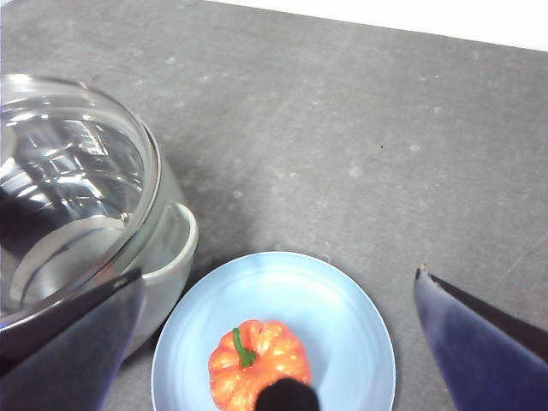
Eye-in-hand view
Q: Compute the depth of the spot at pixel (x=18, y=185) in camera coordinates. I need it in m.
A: ~0.374 meters
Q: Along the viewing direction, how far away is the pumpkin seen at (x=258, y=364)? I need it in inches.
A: ~11.3 inches
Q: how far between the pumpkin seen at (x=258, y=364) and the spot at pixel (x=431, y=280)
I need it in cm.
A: ~20.3 centimeters
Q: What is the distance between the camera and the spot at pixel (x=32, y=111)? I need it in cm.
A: ~35.3 centimeters
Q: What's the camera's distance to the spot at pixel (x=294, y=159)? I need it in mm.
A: ~485 millimeters
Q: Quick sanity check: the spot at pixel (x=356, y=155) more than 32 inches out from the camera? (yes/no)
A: no
